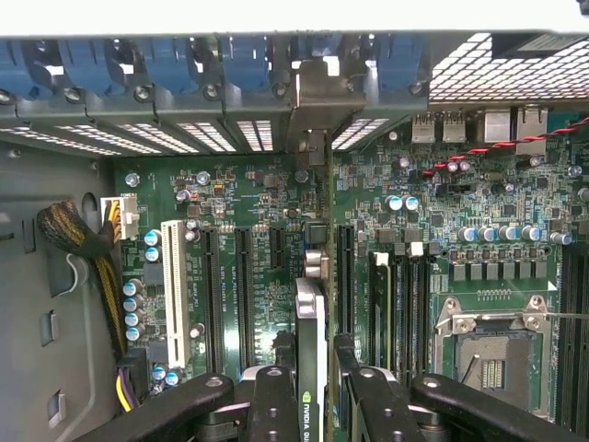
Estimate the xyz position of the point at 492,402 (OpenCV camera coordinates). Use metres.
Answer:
(0.050, 0.044, 0.089)

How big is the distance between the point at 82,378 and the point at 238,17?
0.644 feet

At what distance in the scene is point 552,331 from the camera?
0.231 meters

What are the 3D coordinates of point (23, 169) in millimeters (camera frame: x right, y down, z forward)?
(-111, -23, 148)

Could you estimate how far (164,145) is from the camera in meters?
0.175

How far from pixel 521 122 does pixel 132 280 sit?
0.776 feet

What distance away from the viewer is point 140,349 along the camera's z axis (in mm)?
219

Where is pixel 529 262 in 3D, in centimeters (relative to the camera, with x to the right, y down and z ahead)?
(14.6, 2.3, 22.1)

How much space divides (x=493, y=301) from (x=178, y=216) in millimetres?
204

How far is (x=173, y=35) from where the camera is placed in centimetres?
6.7

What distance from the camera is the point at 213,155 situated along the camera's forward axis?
0.215 metres

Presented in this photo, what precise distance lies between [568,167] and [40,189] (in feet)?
0.958

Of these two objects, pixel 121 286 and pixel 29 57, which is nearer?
pixel 29 57

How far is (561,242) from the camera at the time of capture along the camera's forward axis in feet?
0.730

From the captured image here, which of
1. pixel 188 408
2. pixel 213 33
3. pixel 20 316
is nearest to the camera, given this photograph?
pixel 213 33

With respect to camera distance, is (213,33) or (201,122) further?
(201,122)

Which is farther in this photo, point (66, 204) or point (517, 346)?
point (517, 346)

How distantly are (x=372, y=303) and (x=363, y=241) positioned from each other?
0.039 metres

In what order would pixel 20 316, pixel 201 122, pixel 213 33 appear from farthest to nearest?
pixel 20 316 → pixel 201 122 → pixel 213 33

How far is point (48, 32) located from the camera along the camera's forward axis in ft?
0.212

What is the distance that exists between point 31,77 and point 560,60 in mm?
169

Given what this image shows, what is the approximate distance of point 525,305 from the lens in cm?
22.9

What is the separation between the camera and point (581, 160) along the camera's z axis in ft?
0.736
